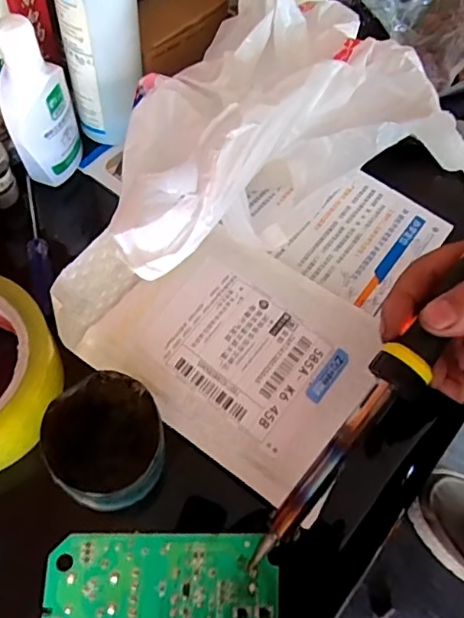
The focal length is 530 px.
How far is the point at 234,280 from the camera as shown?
0.337m

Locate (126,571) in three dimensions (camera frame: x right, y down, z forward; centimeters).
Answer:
(-4.6, 11.2, 24.1)

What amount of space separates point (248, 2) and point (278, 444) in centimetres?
26.9

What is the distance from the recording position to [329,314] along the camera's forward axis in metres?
0.331

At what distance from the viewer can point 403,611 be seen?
653mm

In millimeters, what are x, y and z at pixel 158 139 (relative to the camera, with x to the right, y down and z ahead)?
(-43, -99, 299)

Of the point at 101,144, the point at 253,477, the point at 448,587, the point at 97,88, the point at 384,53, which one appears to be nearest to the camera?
the point at 384,53

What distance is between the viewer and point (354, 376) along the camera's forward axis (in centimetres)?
31.4

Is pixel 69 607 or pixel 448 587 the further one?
pixel 448 587

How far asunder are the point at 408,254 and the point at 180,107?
192 millimetres

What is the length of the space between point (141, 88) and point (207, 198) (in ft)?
0.517

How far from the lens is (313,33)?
0.971ft

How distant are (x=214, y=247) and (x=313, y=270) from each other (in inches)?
2.76

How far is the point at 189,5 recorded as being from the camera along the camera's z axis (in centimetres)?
38.7

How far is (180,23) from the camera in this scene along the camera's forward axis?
1.252ft

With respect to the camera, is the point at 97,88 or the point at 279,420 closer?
the point at 279,420

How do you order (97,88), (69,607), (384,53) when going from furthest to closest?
(97,88), (384,53), (69,607)

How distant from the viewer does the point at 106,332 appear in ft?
1.077

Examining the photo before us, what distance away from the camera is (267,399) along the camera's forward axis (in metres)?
0.310

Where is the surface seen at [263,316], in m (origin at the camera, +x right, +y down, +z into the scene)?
(0.019, 0.004, 0.328)

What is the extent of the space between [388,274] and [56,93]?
25.2 cm

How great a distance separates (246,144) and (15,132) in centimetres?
18.7

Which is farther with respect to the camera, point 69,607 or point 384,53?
point 384,53
